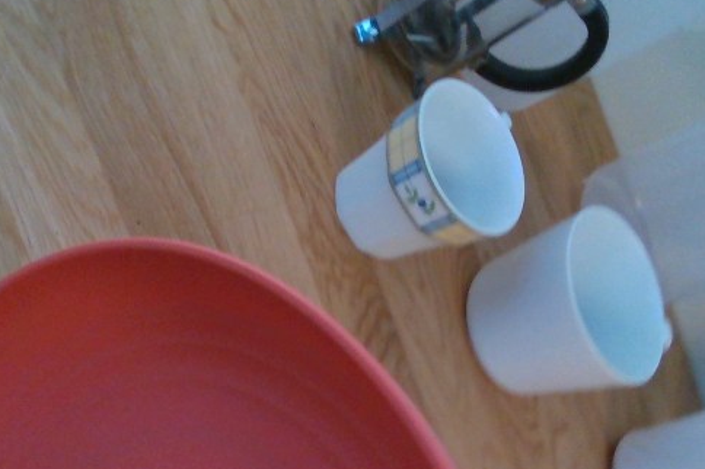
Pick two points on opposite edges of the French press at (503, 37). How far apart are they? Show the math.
Physical span ≈ 15.5 cm
Edges: (356, 37), (606, 37)
Span in pixels = 606 − 356 = 250 px
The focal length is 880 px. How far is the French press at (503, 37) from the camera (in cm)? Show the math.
Distance from the camera = focal length × physical span ÷ span in pixels = 880 × 15.5 ÷ 250 = 54.6 cm
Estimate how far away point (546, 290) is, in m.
0.502
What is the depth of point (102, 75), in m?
0.423
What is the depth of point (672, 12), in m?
0.717
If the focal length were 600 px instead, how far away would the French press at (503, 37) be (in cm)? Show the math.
Distance from the camera = focal length × physical span ÷ span in pixels = 600 × 15.5 ÷ 250 = 37.2 cm
